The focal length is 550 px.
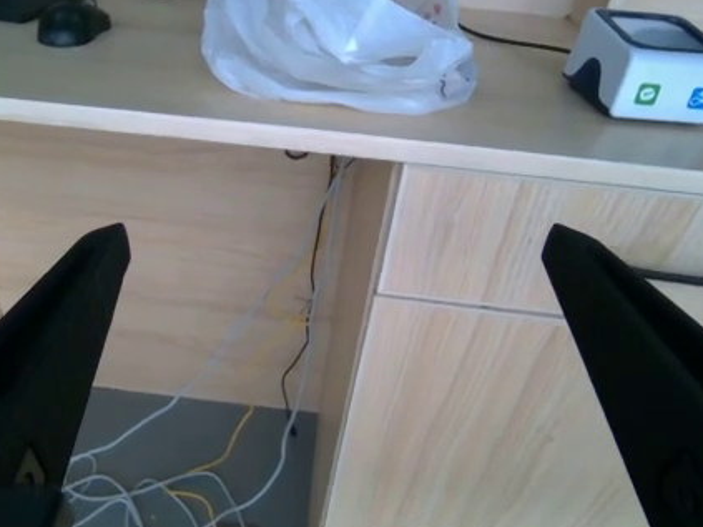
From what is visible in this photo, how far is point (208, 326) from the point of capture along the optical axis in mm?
1131

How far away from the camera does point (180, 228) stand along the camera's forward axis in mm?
984

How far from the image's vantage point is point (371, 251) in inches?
19.96

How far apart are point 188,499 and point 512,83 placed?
0.992 metres

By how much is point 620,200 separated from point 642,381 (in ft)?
1.226

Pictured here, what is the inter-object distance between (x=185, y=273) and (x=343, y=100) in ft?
2.397

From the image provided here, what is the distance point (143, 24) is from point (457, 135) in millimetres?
379

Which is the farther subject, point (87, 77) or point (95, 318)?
point (87, 77)

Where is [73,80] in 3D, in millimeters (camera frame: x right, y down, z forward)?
(-224, -148, 415)

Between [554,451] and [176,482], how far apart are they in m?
0.802

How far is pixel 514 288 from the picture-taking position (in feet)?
1.602

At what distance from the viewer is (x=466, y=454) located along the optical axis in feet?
2.064

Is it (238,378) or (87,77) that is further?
(238,378)

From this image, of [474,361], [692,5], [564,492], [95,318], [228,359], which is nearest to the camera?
[95,318]

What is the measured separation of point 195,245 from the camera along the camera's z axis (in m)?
1.006

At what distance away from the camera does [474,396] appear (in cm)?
57.9

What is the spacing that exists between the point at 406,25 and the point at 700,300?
363mm

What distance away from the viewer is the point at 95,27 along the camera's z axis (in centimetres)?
50.9

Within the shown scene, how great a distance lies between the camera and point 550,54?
24.44 inches

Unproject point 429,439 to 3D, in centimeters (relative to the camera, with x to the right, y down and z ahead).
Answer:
(8.6, 19.7, 61.1)

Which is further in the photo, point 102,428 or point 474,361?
point 102,428

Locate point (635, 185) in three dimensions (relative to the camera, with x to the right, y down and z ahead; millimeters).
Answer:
(210, -58, 418)

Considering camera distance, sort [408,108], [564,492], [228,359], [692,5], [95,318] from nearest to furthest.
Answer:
[95,318] < [408,108] < [564,492] < [692,5] < [228,359]
